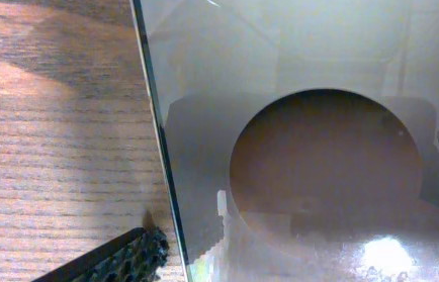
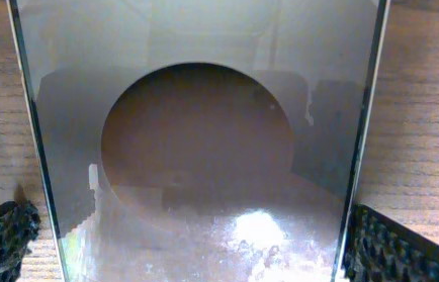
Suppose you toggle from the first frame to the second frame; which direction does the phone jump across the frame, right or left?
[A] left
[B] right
A
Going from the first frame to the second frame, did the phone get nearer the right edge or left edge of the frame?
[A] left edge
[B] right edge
A
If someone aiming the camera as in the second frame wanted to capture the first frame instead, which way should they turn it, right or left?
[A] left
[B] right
A
